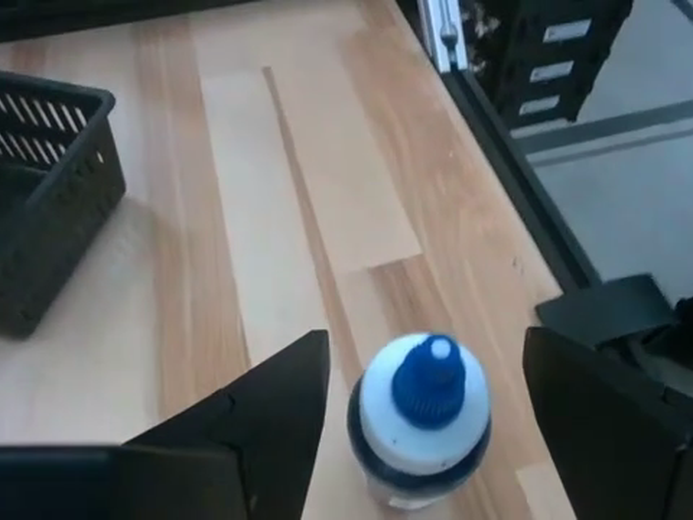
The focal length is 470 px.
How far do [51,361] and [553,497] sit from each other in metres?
0.213

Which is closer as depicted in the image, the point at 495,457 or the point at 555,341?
the point at 555,341

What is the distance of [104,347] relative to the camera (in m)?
0.213

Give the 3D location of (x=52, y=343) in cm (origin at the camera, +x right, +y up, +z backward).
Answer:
(-12.8, -3.6, -21.5)

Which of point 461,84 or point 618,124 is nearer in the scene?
point 461,84

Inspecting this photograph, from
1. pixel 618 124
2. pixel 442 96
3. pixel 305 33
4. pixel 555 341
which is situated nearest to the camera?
pixel 555 341

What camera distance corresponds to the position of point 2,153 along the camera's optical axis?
0.261 m

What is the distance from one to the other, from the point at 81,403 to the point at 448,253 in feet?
0.568

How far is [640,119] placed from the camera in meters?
1.343

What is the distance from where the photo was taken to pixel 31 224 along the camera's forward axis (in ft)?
0.607

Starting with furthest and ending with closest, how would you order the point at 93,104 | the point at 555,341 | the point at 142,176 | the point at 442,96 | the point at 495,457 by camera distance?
1. the point at 442,96
2. the point at 142,176
3. the point at 93,104
4. the point at 495,457
5. the point at 555,341

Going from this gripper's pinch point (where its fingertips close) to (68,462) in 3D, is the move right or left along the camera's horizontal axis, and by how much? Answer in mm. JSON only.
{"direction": "left", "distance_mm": 41}

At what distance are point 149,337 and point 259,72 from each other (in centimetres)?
18.8

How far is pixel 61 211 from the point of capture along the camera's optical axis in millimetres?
202

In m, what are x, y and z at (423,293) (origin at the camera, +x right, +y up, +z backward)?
(0.037, -0.016, -0.218)

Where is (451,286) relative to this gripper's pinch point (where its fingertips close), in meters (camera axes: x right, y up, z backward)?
(0.030, 0.007, -0.112)

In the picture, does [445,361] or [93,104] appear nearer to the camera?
[445,361]

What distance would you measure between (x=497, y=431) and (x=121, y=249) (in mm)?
196

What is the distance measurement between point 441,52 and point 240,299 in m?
0.206

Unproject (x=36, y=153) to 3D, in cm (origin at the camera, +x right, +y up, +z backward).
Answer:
(-15.8, 5.4, -25.4)

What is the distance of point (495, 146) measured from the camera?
0.881 feet

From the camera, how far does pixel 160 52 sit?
32.7cm

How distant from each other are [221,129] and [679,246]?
121.9cm

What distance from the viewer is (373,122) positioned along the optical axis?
28.4 centimetres

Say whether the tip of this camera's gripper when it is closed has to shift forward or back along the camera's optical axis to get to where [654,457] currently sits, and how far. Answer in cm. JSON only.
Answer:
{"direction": "back", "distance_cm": 4.9}

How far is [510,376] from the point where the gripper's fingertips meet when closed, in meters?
0.105

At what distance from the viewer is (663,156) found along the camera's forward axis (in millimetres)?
1256
